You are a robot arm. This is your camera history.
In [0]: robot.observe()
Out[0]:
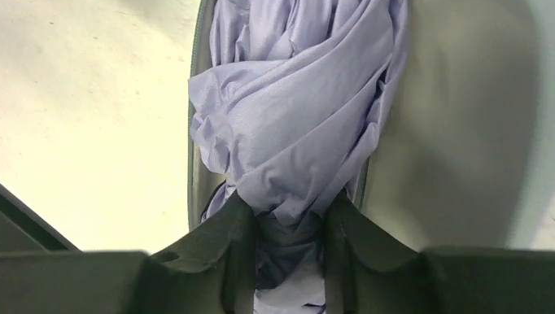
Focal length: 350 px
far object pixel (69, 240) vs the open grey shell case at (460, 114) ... pixel (69, 240)
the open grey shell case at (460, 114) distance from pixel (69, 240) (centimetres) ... 31.3
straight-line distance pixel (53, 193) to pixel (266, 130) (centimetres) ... 25.2
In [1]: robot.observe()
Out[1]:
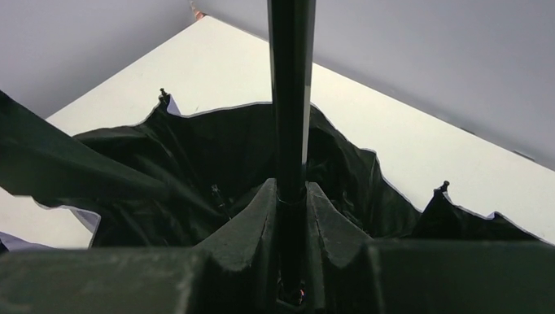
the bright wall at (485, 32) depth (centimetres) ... 36.9
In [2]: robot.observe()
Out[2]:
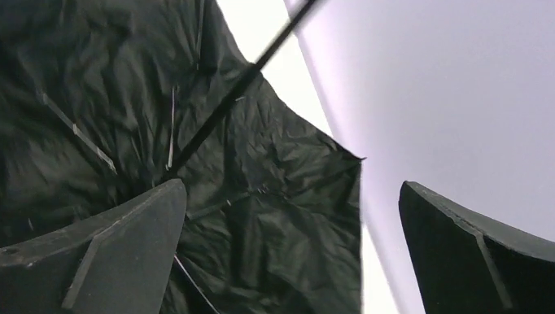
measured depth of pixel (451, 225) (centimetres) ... 9.8
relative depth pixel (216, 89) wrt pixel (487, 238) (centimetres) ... 50.1
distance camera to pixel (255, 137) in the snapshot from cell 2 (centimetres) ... 61.1
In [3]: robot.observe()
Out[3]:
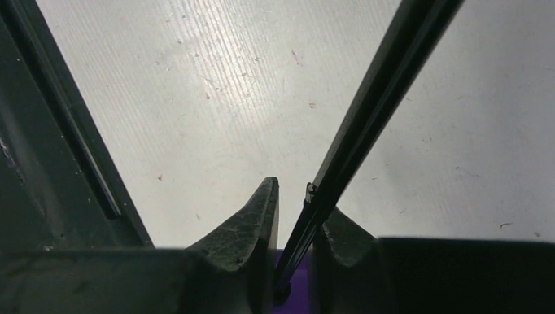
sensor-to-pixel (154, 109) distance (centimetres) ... 31.5
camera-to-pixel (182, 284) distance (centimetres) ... 3.6
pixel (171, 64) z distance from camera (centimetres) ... 30.1
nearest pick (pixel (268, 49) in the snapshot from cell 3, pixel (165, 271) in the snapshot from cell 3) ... pixel (165, 271) in the snapshot from cell 3
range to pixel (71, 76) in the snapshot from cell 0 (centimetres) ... 22.1
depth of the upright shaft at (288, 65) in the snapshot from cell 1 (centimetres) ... 7.4
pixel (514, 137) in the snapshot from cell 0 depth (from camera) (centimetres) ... 14.0
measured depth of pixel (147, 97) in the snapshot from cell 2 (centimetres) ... 53.5
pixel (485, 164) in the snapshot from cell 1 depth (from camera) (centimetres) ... 42.6
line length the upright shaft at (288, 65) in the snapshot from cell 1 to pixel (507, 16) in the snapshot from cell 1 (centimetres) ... 37.7
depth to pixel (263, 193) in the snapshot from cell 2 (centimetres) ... 51.5
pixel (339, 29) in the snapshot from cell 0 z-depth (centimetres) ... 10.4
